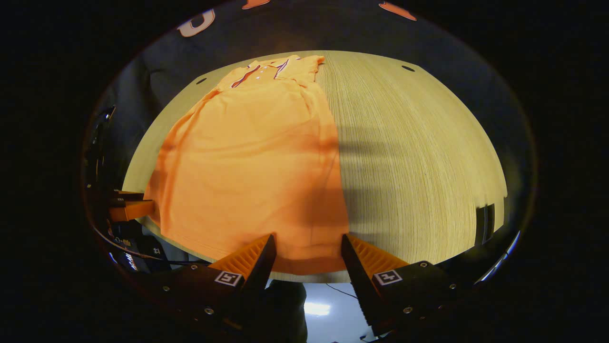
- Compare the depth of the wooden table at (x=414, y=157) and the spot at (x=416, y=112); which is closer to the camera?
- the wooden table at (x=414, y=157)
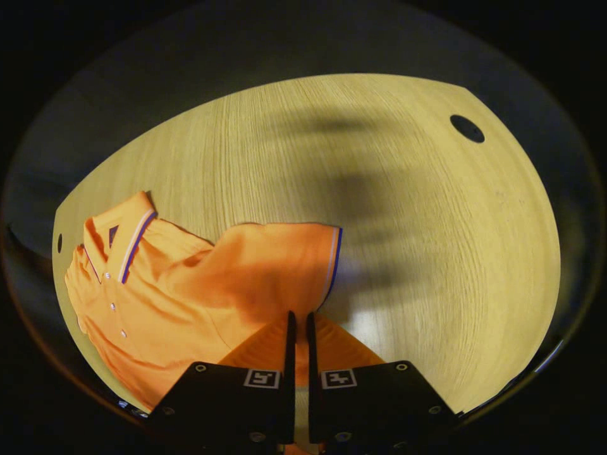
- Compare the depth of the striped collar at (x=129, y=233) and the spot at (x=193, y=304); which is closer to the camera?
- the spot at (x=193, y=304)
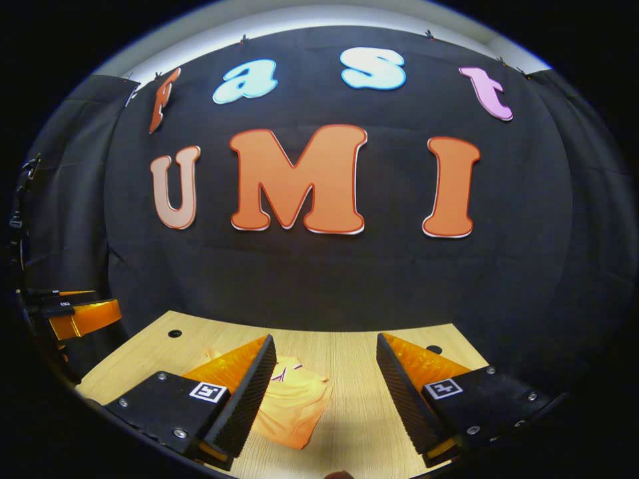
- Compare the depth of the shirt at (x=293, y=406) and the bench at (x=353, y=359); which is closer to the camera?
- the shirt
